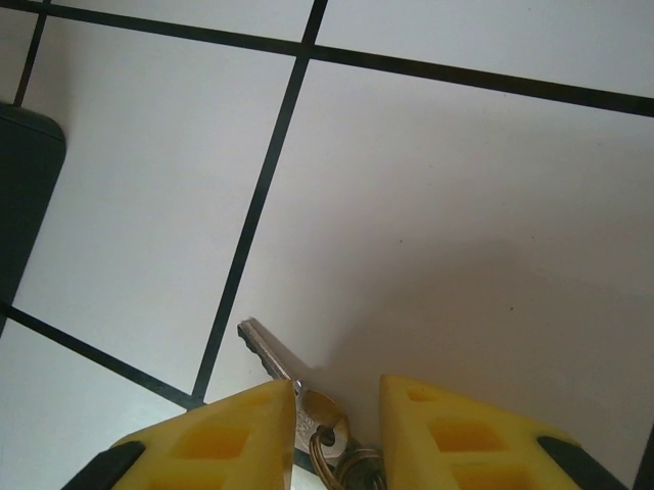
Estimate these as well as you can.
Find the distance between the spot at pixel (x=501, y=427) and the key seen at (x=273, y=355). Measure in m.
=> 0.057 m
I want to know how far the spot at pixel (x=293, y=327) is from the spot at pixel (x=458, y=359). Measure in m.
=> 0.040 m
In this picture, how far from the camera is the key seen at (x=273, y=355)? Measure in m.
=> 0.103 m
The spot at pixel (x=458, y=359) vs the spot at pixel (x=146, y=248), which is nearer the lens?
=> the spot at pixel (x=458, y=359)
I'd like to know which is nearer the camera: the spot at pixel (x=293, y=327) or the spot at pixel (x=501, y=427).
=> the spot at pixel (x=501, y=427)
